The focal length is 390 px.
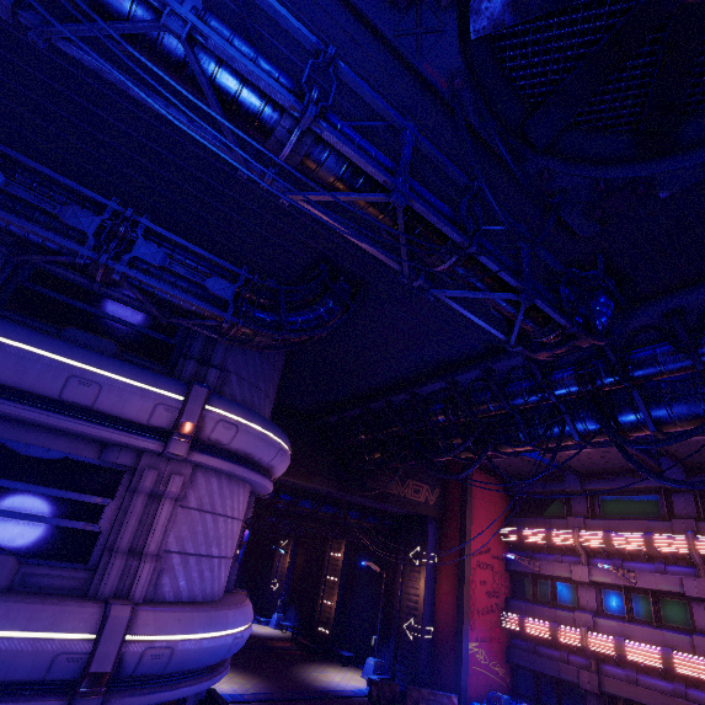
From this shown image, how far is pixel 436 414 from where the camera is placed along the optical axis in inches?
596

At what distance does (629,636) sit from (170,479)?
72.1ft

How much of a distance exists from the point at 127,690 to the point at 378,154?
10348mm

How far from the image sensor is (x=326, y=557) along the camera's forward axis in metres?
31.0

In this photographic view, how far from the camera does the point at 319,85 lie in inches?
250

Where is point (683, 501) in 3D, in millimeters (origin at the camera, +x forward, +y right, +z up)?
(18554, 16101, -7255)

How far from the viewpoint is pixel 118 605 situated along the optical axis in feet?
24.2

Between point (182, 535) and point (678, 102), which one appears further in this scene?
point (182, 535)

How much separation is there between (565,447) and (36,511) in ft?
85.2

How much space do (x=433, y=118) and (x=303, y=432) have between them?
1688cm

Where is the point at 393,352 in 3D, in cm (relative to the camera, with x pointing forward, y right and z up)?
(1348, 140, -2)

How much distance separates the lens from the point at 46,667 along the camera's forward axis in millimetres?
6604

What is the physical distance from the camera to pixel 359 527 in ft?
86.6

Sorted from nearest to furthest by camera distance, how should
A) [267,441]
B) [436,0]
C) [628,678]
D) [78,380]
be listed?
[436,0]
[78,380]
[267,441]
[628,678]

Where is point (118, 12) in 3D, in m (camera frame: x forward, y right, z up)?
(3.58, -2.02, 2.94)

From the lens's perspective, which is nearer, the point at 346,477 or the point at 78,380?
the point at 78,380

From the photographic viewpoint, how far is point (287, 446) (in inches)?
472

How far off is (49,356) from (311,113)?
739cm

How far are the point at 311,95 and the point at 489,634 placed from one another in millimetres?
26610

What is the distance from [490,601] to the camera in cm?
2223

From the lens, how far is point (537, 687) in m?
20.3

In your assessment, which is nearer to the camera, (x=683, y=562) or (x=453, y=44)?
(x=453, y=44)

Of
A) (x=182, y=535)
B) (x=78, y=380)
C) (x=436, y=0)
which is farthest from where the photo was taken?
(x=182, y=535)
